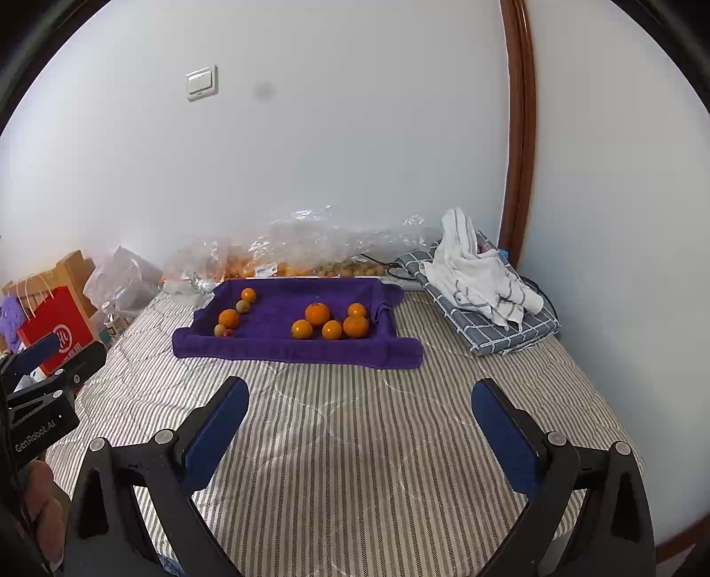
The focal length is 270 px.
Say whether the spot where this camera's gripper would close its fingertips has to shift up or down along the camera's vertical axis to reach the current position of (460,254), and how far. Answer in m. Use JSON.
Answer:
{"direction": "up", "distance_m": 0.125}

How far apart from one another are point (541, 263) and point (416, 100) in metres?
0.50

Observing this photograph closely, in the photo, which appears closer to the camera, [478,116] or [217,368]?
[217,368]

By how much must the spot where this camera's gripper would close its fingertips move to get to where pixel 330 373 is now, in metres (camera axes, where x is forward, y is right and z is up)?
(0.251, -0.043, -0.065)

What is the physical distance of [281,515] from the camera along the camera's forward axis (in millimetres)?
200

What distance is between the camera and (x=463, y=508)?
0.20m

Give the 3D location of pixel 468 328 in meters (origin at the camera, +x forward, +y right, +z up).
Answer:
(0.412, 0.173, -0.043)

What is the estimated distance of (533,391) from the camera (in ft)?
1.08

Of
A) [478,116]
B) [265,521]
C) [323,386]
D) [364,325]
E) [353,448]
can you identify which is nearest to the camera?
[265,521]

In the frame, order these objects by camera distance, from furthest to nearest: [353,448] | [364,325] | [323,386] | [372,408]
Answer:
[364,325]
[323,386]
[372,408]
[353,448]

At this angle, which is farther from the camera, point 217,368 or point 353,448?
point 217,368

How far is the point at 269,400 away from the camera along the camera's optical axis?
331 millimetres

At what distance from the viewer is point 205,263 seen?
1.918 ft

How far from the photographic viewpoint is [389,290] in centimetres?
54.3

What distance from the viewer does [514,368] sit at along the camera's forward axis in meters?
0.37

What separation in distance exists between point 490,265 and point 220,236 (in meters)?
0.65

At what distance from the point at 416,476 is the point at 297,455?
0.431ft

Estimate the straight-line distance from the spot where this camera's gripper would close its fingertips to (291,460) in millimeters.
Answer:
203

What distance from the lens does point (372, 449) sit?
0.901 feet

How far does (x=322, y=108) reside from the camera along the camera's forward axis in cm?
51.2

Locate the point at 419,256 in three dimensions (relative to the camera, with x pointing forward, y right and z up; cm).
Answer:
(59.2, 13.2, 9.9)

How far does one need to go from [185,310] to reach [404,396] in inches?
19.18

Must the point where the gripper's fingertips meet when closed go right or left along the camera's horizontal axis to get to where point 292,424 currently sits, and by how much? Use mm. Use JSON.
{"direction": "left", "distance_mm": 83}

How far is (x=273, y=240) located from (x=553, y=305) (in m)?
0.70

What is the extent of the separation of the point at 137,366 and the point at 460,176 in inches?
32.39

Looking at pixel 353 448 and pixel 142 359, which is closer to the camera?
pixel 353 448

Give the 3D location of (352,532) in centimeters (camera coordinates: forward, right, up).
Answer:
(19.0, -0.7, -21.8)
